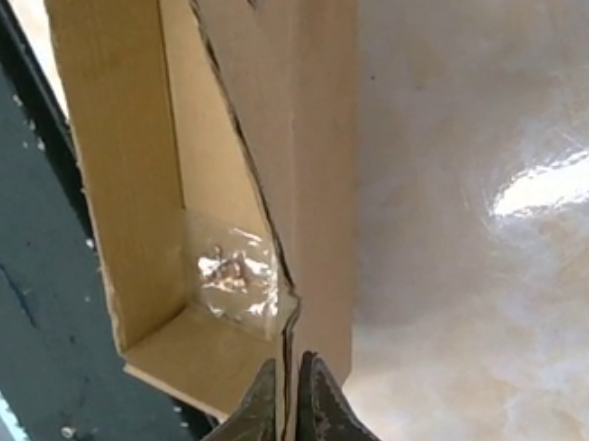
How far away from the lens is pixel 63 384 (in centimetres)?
40.2

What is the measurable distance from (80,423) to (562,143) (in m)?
0.31

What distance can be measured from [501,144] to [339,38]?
75 mm

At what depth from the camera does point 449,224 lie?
0.29m

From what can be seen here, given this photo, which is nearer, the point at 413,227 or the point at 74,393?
the point at 413,227

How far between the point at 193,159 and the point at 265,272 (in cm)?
5.8

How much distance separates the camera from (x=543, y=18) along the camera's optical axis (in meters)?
0.26

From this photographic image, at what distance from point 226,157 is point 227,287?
0.207 feet

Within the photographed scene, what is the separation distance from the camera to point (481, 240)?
292 millimetres

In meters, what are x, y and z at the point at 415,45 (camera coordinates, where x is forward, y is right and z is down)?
(0.274, 0.046, -0.067)

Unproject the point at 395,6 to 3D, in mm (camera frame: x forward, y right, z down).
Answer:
(272, 38, -81)

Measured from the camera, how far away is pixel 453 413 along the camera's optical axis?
1.070ft

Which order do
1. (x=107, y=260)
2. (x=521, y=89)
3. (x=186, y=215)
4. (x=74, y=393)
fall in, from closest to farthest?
(x=521, y=89)
(x=107, y=260)
(x=186, y=215)
(x=74, y=393)

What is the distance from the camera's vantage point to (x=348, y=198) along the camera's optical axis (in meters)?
0.30

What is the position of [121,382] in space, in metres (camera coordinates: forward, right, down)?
(0.388, -0.096, 0.090)

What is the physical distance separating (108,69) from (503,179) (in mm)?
158

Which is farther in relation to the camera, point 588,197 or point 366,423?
point 366,423

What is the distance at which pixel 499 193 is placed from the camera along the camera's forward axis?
0.28 meters

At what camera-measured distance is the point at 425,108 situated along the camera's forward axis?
281 millimetres

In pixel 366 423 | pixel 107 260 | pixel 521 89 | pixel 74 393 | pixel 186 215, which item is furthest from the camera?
pixel 74 393

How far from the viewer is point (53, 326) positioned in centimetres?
38.9

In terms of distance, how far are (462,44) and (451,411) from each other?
0.17m

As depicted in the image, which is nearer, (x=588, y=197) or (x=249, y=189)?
(x=588, y=197)
